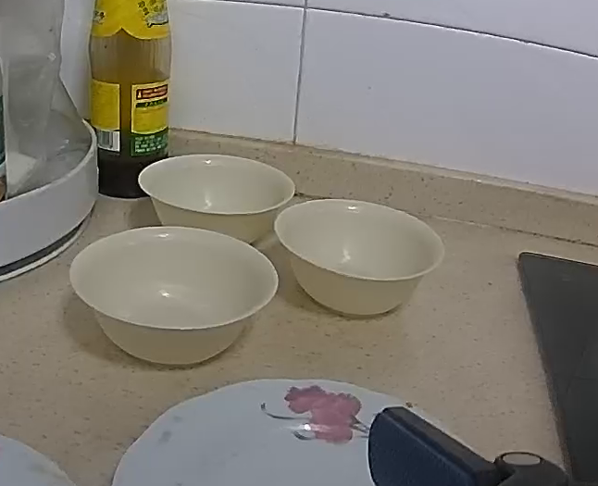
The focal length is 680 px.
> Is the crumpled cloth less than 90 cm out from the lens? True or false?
crumpled cloth not visible
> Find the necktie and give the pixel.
necktie not found
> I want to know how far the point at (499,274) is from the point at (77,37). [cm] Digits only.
43.2
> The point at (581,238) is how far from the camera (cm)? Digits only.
61.5
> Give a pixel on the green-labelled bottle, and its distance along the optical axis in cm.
(132,44), 52.5 cm
